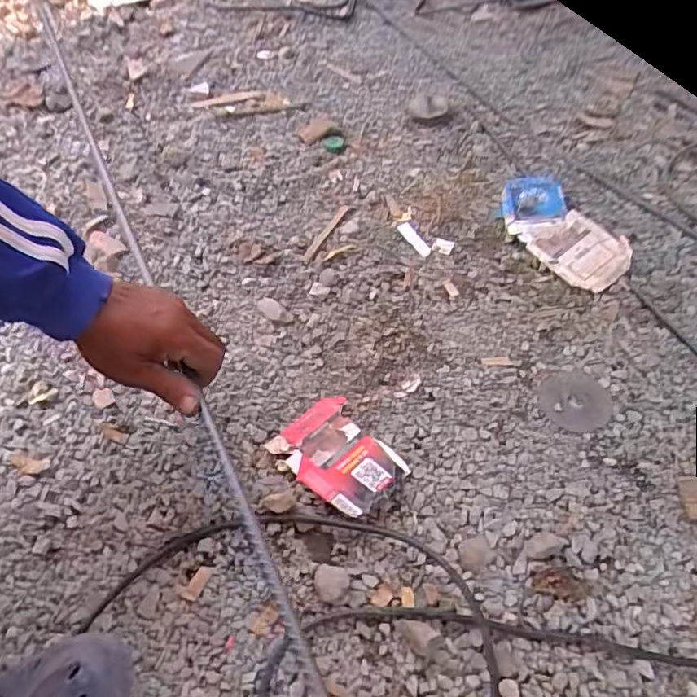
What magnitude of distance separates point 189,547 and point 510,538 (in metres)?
0.265

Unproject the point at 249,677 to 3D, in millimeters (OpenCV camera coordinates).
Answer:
(-72, 239, 413)

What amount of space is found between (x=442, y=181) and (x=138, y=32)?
2.172 ft

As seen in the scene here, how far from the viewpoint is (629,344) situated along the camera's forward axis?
59.2cm

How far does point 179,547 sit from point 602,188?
678mm

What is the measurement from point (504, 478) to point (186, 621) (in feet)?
0.937

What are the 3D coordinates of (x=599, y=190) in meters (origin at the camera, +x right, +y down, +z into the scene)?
(0.335, -0.211, 0.760)

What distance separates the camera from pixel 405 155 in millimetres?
804

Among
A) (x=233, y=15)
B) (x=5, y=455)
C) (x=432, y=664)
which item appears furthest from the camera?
(x=233, y=15)

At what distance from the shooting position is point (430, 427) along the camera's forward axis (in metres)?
0.534

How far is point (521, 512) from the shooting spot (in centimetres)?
48.0

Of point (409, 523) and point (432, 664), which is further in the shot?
point (409, 523)

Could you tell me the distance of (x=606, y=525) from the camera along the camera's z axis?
18.61 inches

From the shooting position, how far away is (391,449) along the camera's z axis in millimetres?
520

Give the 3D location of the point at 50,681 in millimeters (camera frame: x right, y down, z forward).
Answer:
(-189, 212, 362)

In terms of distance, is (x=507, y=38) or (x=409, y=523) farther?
(x=507, y=38)

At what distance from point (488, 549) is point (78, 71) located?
942 mm

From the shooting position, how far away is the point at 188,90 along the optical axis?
0.874 metres

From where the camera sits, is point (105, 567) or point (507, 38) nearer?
point (105, 567)

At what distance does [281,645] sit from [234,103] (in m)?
0.756

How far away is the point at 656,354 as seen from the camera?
58.2cm

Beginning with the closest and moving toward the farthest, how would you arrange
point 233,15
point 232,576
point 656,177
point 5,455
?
point 232,576 < point 5,455 < point 656,177 < point 233,15

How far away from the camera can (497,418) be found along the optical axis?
1.780 feet
